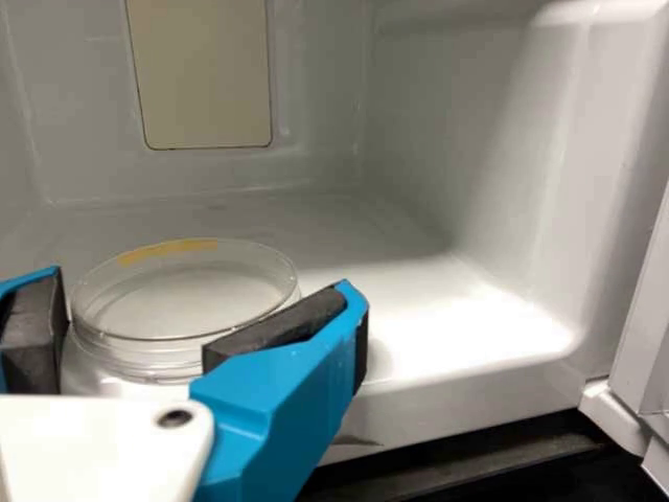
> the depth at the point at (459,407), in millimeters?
199
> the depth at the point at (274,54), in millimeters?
403
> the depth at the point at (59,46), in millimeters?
357
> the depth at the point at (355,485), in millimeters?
195
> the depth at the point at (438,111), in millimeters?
314
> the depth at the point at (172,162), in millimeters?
414
